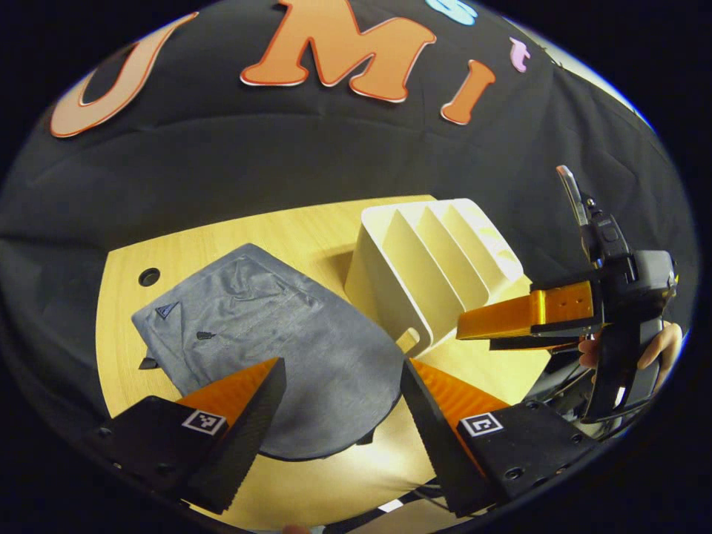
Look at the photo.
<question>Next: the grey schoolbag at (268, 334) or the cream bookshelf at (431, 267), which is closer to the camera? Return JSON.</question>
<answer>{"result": "grey schoolbag"}</answer>
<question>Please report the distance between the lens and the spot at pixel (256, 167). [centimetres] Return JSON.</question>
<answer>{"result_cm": 45.6}</answer>
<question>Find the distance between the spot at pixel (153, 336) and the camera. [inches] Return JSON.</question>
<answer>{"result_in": 10.8}</answer>
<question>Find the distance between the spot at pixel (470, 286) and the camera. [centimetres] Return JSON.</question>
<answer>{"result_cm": 41.8}</answer>
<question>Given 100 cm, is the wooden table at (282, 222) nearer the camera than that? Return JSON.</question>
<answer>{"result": true}</answer>
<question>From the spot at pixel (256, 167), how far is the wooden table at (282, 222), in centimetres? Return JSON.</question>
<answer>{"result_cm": 18.8}</answer>
